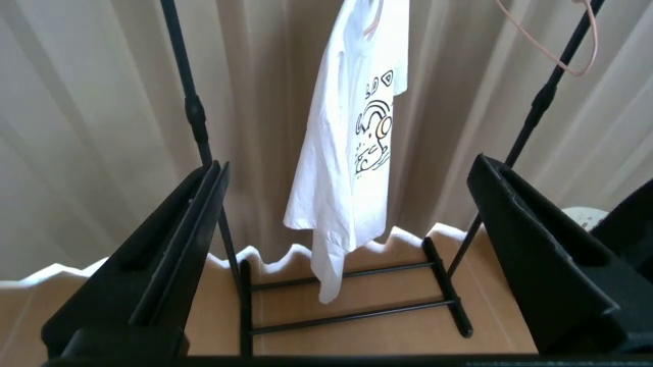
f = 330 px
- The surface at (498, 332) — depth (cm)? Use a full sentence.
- The distance between the lens and the surface at (498, 332) is 117.4 centimeters.
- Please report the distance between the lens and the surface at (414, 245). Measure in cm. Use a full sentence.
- Seen from the camera, the surface at (414, 245) lies at a depth of 143.9 centimeters.
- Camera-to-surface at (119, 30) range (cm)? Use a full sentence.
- The surface at (119, 30) appears at a camera distance of 67.5 centimeters.
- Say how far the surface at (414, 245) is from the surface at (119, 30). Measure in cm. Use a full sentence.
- The surface at (414, 245) and the surface at (119, 30) sit about 125.4 centimeters from each other.
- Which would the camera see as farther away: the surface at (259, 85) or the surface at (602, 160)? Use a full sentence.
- Of the surface at (259, 85) and the surface at (602, 160), the more remote from the camera is the surface at (602, 160).
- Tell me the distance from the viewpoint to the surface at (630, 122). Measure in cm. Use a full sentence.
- The depth of the surface at (630, 122) is 113.4 centimeters.
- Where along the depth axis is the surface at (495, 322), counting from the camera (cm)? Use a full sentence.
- The camera is separated from the surface at (495, 322) by 119.8 centimeters.
